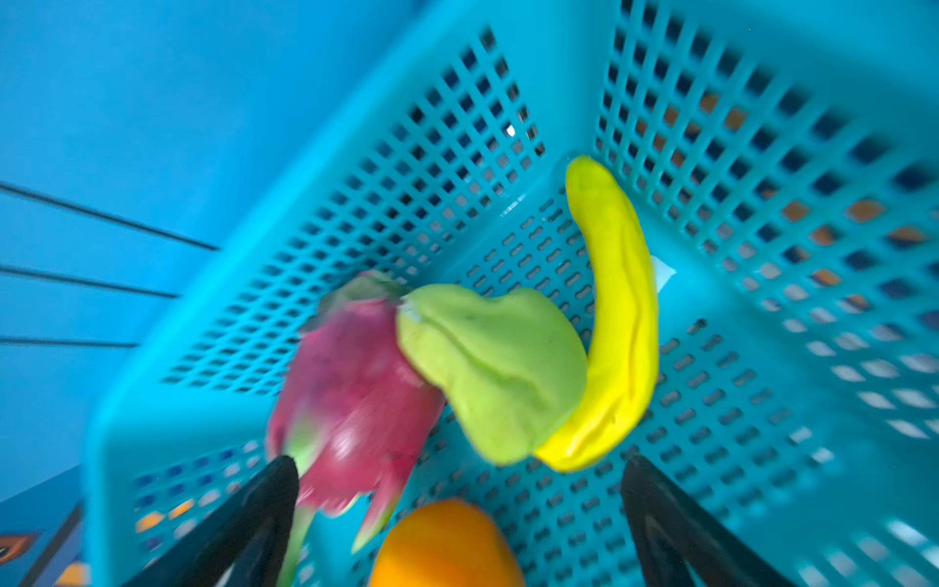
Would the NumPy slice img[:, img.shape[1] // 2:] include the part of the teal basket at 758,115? Yes.
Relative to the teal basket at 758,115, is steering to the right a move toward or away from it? Toward.
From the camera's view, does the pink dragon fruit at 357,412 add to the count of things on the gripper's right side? No.
